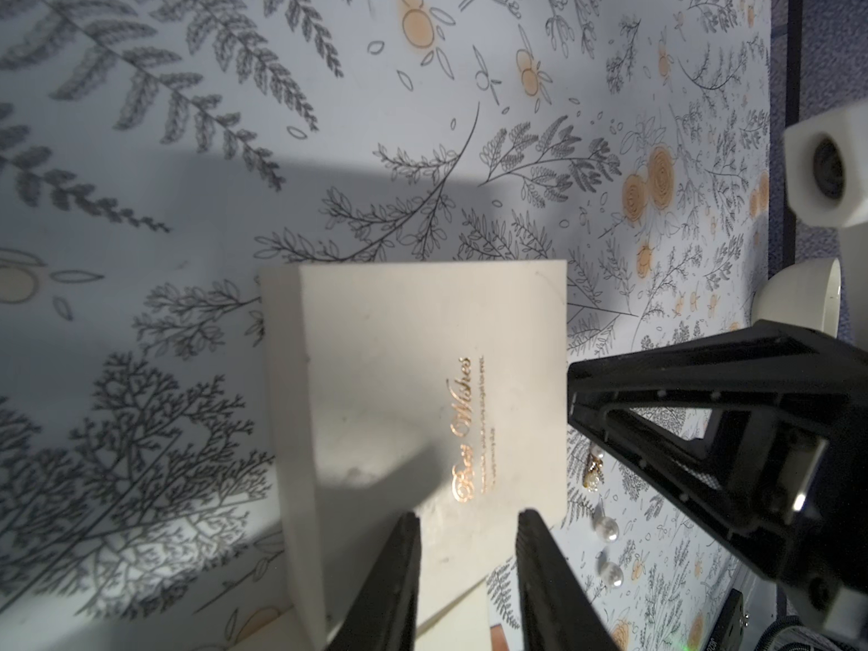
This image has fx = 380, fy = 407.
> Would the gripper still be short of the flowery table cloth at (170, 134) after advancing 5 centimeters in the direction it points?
No
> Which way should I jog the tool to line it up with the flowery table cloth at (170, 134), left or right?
Left
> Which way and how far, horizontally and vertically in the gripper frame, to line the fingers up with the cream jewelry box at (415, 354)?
Left 1.1 centimeters, then up 3.7 centimeters
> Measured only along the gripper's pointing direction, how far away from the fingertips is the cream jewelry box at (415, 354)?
1.8 centimeters
